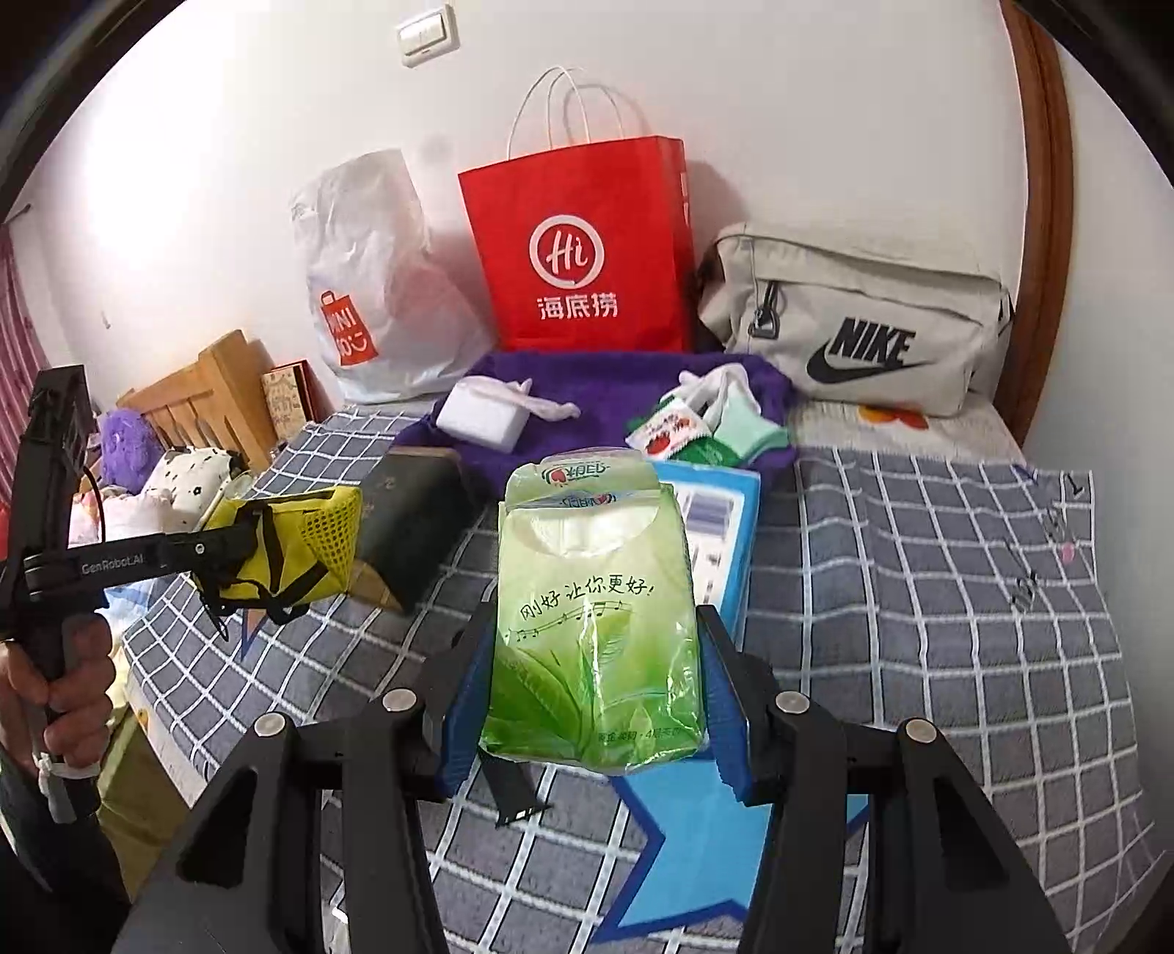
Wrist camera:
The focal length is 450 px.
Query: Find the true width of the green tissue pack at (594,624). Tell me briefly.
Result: Close to 48 mm.
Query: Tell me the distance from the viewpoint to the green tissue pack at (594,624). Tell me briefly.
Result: It's 102 mm away.
